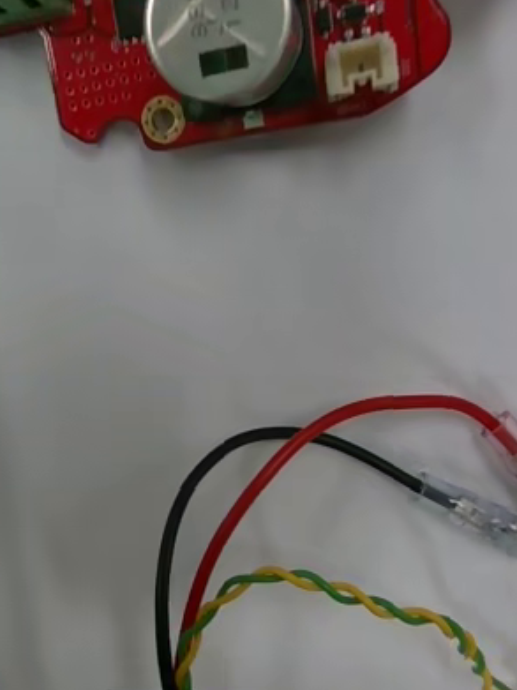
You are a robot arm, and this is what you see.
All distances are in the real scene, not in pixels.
A straight line from the point at x=311, y=537 to the point at x=350, y=546 would be 0.006 m long.
The estimated depth of the point at x=311, y=537 from the camera is 0.113 m.
The distance between the lens and the point at x=367, y=161 is 0.100 m.
Looking through the camera, the point at x=145, y=246 is about 0.102 m away.
The distance between the lens and the point at x=302, y=300 is 0.104 m.
The depth at the point at x=436, y=424 is 0.109 m.
The point at x=117, y=165 sits 0.099 m from the camera.
The point at x=350, y=546 sits 0.114 m from the camera.
